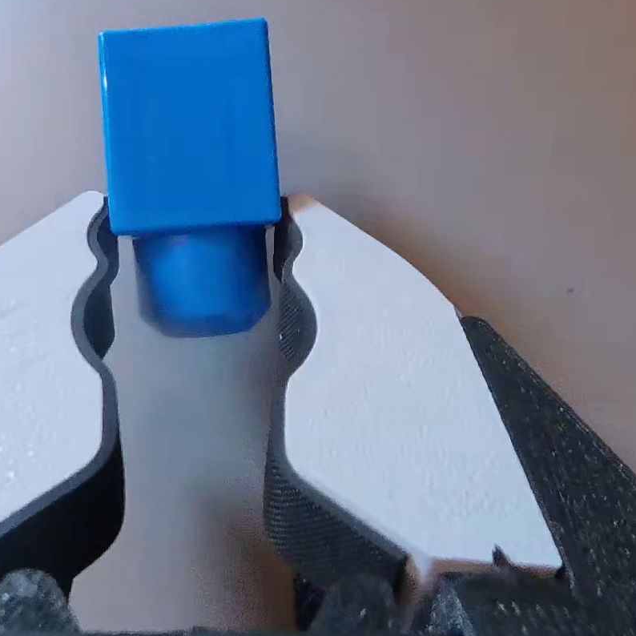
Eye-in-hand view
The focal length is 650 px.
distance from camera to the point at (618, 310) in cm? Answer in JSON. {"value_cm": 17.9}
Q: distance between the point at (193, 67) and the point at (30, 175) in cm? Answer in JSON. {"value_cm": 7.6}
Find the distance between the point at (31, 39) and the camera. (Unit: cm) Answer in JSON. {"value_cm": 16.2}
